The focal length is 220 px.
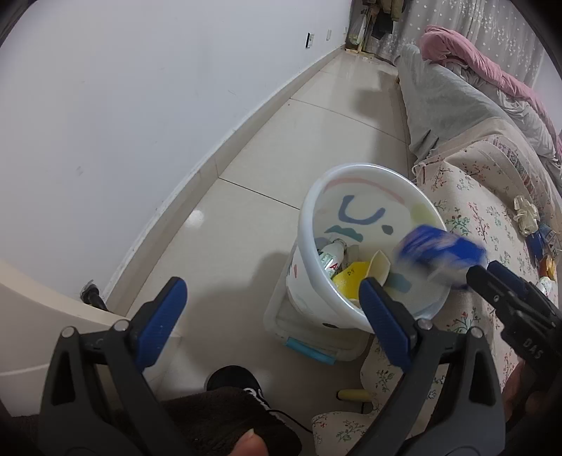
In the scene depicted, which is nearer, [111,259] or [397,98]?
[111,259]

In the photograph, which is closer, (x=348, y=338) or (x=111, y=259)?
(x=348, y=338)

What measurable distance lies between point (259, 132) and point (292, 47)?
0.417 metres

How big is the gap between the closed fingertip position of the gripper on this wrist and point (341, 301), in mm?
62

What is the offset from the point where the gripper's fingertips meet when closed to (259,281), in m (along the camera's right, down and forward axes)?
(-0.029, 0.099, 0.332)

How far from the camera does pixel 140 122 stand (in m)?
0.285

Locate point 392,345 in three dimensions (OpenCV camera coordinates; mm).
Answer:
(48, 50, 66)

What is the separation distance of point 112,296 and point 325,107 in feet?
3.413

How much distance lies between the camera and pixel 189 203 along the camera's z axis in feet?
1.694

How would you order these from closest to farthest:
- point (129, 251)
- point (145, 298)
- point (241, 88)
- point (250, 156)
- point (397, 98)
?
point (129, 251), point (145, 298), point (241, 88), point (250, 156), point (397, 98)

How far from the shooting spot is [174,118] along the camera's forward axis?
35.9 centimetres

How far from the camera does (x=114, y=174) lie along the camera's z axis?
27.9 centimetres

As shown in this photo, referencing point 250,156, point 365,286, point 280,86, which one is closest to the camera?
point 365,286

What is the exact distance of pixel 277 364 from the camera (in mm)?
370

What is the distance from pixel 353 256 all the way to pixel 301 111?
2.348 ft

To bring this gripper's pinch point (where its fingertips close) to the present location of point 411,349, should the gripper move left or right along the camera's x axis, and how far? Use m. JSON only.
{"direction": "right", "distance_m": 0.050}

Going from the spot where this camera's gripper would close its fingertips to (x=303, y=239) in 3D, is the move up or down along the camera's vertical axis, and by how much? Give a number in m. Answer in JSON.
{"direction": "up", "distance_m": 0.020}

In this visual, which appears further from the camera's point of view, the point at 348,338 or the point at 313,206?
the point at 348,338

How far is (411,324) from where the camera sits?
0.065 m

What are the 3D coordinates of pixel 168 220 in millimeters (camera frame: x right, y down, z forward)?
(-238, 0, 458)

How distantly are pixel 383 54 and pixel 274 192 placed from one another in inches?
102.22

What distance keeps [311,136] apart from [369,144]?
24.5cm

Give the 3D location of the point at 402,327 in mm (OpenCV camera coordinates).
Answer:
(50, 41, 64)

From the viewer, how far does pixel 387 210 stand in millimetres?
271

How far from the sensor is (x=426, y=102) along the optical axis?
1.923 ft

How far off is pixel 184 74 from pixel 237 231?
375mm

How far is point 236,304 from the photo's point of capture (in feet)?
1.415
